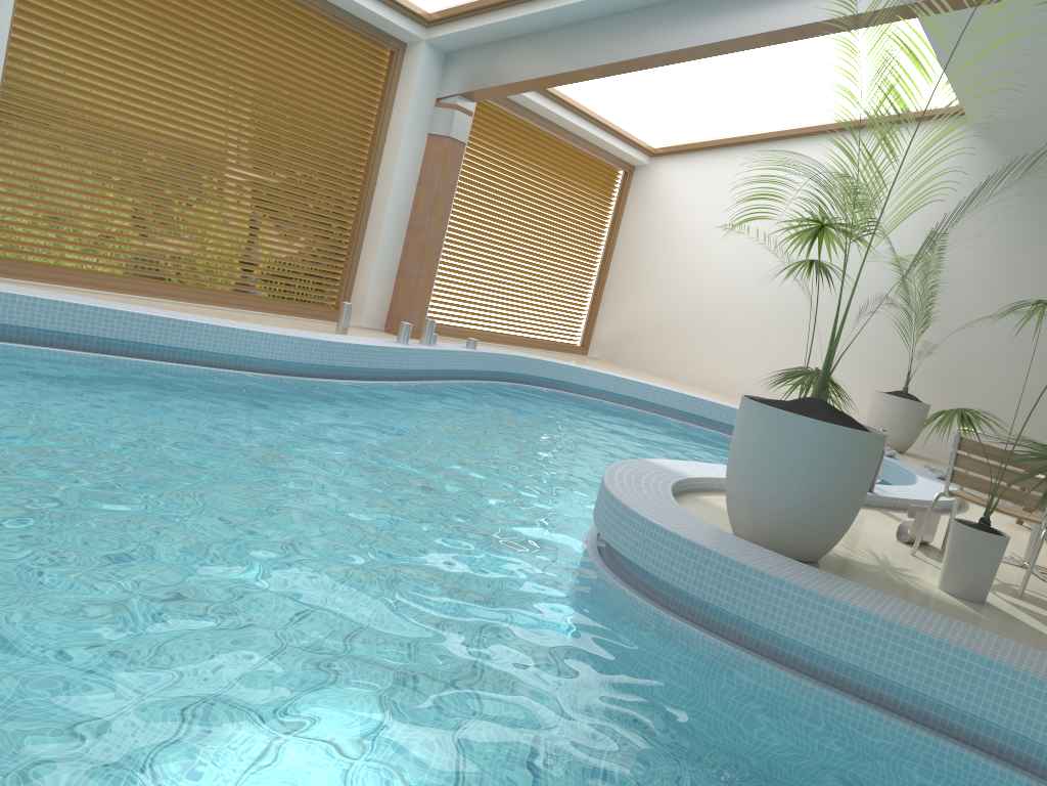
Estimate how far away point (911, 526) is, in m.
5.163
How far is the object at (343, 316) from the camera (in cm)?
848.0
